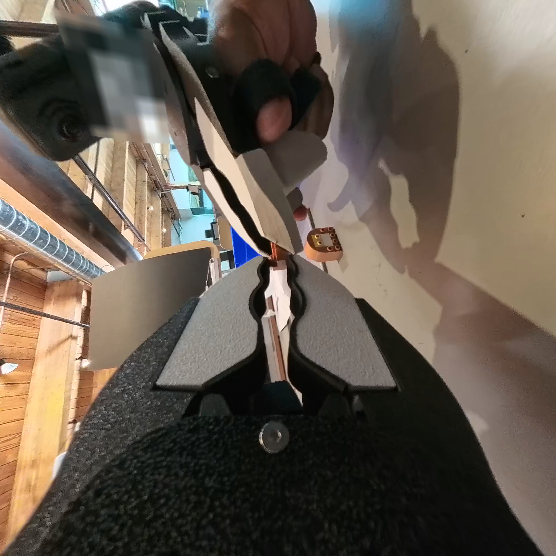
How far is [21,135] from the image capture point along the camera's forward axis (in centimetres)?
11.9

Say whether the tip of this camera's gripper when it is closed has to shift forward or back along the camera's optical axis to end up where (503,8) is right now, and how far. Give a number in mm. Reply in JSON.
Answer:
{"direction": "back", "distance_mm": 58}

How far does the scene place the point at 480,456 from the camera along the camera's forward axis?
49 millimetres

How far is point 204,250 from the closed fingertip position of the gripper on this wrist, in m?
0.562

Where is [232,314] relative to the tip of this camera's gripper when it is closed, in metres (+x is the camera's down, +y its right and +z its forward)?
(0.024, -0.016, -0.057)

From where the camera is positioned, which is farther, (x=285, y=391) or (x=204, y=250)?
(x=204, y=250)

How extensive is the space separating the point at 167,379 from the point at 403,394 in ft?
0.206

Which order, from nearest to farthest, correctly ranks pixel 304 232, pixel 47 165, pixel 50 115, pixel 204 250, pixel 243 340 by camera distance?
pixel 243 340, pixel 50 115, pixel 304 232, pixel 204 250, pixel 47 165

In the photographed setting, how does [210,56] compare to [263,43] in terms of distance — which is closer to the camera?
[210,56]

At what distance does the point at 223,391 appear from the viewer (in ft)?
0.215

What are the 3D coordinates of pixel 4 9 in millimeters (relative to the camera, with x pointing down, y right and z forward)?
(-3380, -3438, 2932)

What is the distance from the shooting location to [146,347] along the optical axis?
73mm

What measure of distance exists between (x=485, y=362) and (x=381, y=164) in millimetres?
130

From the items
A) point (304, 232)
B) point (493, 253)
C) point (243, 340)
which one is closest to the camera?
point (243, 340)

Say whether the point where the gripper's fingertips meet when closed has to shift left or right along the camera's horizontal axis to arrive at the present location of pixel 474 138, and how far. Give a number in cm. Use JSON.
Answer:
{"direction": "right", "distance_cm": 8.5}

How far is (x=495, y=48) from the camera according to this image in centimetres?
8.9

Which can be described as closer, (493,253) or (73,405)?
(493,253)

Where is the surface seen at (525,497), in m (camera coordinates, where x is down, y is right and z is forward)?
(0.091, 0.102, 0.096)

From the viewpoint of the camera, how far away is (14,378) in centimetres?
257.2

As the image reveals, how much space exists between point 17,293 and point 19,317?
0.285 metres

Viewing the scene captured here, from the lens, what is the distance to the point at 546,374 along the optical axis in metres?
0.085

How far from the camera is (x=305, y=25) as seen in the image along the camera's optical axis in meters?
0.144

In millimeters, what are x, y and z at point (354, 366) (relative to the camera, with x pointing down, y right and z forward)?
(26, 22, 68)

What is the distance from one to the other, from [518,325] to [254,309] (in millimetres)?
104

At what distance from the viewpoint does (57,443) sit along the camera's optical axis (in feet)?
8.535

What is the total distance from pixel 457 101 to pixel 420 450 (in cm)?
13.8

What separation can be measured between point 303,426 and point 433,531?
25mm
